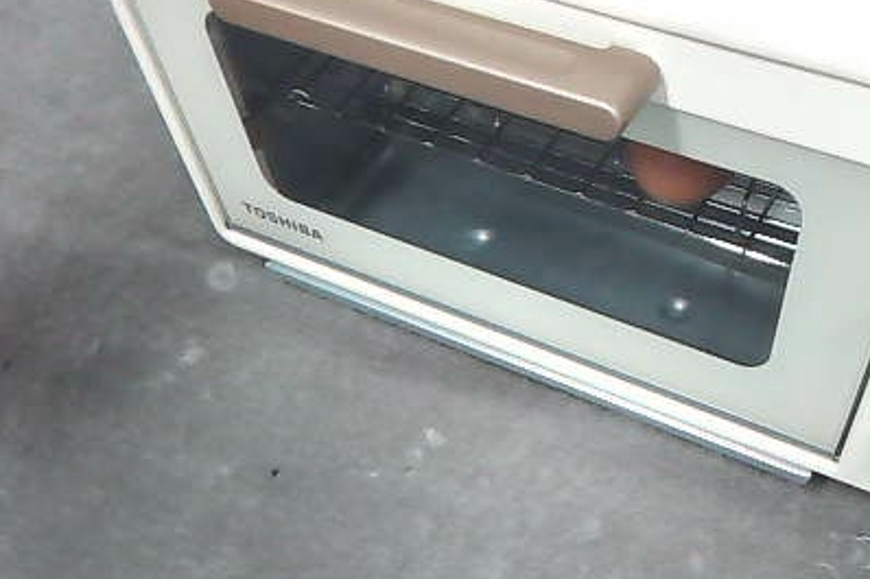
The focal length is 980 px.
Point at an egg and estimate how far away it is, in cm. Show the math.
Location: (680, 180)
Opposite edges: (625, 163), (713, 191)
Apparent span = √((713 − 625)² + (191 − 163)²) = 92 px
True span ≈ 3.6 cm
Depth = focal length × true span / apparent span = 980 × 3.6 / 92 = 38.3 cm
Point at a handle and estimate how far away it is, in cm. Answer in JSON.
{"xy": [558, 81], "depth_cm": 26.1}
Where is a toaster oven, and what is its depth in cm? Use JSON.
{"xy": [820, 206], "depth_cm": 28.5}
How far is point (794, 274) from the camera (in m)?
0.311
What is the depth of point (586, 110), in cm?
25.8
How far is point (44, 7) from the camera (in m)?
0.606
